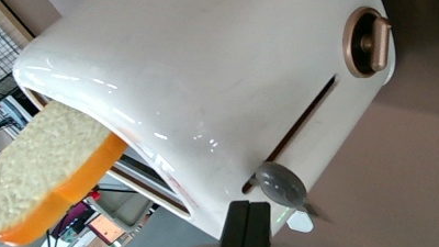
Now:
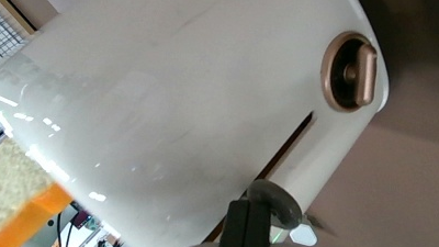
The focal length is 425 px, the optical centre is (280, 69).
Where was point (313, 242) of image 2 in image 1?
[310, 228]
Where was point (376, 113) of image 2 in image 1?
[383, 86]
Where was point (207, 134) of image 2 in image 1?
[254, 86]
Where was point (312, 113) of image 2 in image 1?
[335, 76]
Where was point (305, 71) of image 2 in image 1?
[330, 39]
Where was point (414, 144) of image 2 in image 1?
[413, 118]
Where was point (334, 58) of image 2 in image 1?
[353, 29]
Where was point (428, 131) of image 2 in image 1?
[427, 104]
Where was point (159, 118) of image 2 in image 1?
[214, 71]
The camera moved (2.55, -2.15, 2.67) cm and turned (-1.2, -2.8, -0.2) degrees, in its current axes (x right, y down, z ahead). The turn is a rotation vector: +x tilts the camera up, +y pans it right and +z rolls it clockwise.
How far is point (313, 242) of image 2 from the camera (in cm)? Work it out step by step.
Match in image 1: (310, 228)
Lens distortion: small
With the camera's turn undone = (310, 228) rotated by (1.2, 2.8, 0.2) degrees = (330, 219)
Disparity in y = 219 - 242 = -23 px
Pixels from centre = 219 - 69 = 150 px
Depth = (focal length * move down - pixels from centre * move ahead) / disparity = (425 * (-2.15) - 150 * 2.67) / (-23) = (-913.75 - 400.5) / (-23) = -1314.25 / (-23) = 57.1 cm
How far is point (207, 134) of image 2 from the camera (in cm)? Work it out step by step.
Match in image 1: (254, 86)
Lens distortion: small
With the camera's turn undone = (254, 86) rotated by (1.2, 2.8, 0.2) degrees = (275, 77)
Disparity in x = 275 - 207 = 68 px
Pixels from centre = 275 - 280 = -5 px
Depth = (focal length * move right - pixels from centre * move ahead) / disparity = (425 * 2.55 - (-5) * 2.67) / 68 = (1083.75 - (-13.35)) / 68 = 1097.1 / 68 = 16.1 cm
